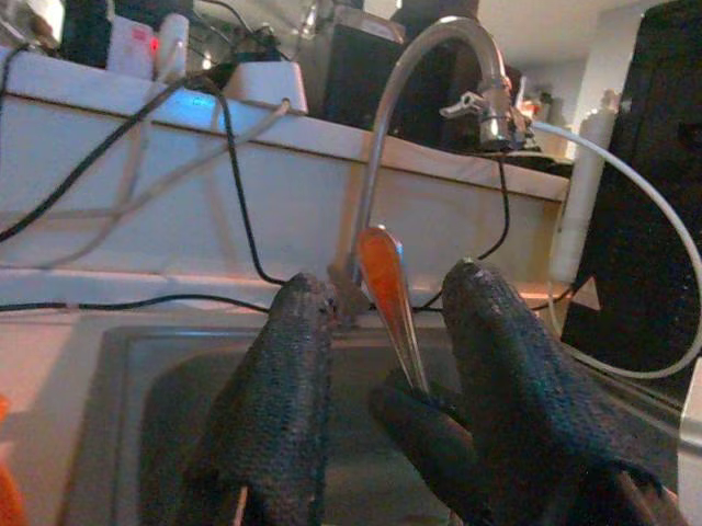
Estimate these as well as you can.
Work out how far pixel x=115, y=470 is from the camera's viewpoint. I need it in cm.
Pixel x=115, y=470 is at a depth of 24.8 cm.
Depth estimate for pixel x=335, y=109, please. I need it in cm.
Looking through the camera, pixel x=335, y=109 is about 59.7 cm away.
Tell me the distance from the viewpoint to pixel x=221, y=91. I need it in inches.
Pixel x=221, y=91 appears at a camera distance of 17.8 in.
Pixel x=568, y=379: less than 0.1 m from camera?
yes
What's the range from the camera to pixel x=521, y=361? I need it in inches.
The distance from the camera to pixel x=521, y=361 is 2.7 in.
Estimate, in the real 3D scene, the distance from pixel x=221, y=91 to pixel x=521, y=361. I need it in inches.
The distance separating pixel x=221, y=91 and pixel x=521, y=361 is roughly 18.3 in.
